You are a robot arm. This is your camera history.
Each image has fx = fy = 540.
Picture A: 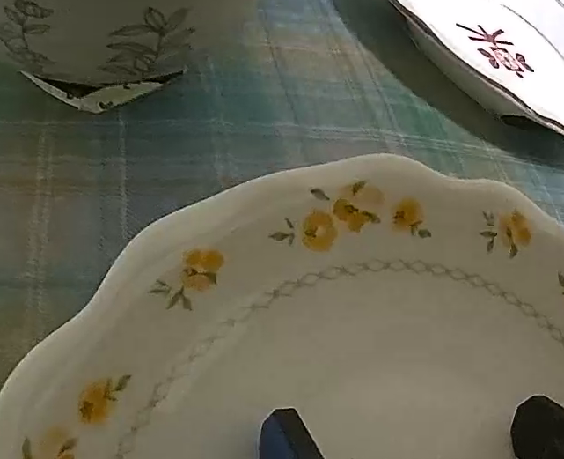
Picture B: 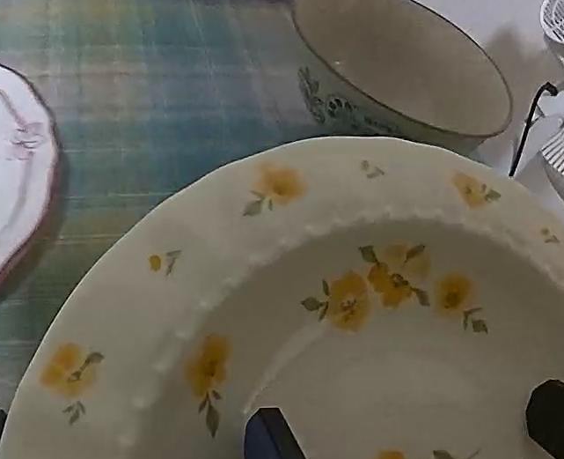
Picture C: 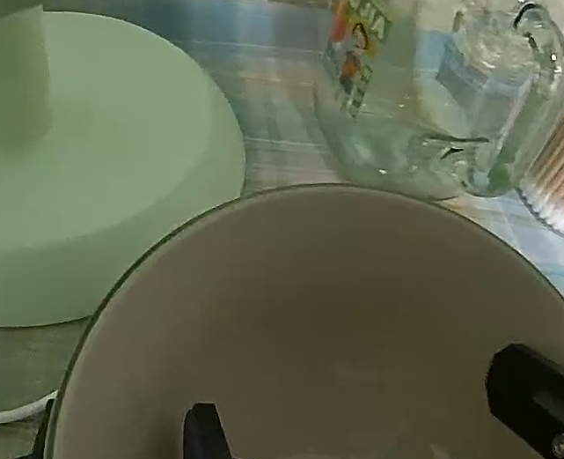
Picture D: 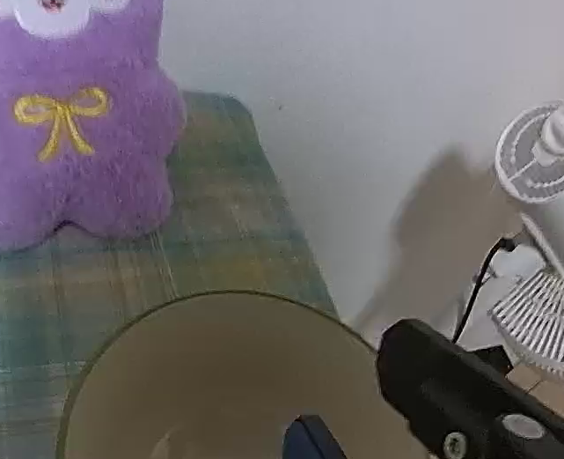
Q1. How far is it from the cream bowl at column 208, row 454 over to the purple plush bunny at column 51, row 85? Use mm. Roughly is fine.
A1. 175 mm

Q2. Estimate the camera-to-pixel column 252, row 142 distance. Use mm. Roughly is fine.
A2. 377 mm

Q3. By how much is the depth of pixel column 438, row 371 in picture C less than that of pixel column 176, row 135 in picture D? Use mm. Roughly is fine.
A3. 151 mm

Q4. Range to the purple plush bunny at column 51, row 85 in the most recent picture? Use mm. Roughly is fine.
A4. 226 mm

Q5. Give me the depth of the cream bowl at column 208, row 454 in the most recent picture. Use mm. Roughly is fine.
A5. 191 mm

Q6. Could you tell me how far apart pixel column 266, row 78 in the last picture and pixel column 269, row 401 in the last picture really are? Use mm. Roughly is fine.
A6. 300 mm

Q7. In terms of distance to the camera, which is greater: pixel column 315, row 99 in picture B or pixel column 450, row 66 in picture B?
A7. Pixel column 450, row 66 in picture B

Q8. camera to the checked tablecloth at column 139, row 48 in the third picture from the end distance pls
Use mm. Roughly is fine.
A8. 313 mm

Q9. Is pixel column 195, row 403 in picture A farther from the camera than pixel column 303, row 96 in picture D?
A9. Nope

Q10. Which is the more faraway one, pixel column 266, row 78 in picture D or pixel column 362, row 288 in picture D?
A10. Pixel column 362, row 288 in picture D

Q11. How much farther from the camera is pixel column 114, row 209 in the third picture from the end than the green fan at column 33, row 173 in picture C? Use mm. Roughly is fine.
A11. 71 mm

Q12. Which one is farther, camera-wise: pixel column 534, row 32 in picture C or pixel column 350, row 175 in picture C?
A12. Pixel column 350, row 175 in picture C

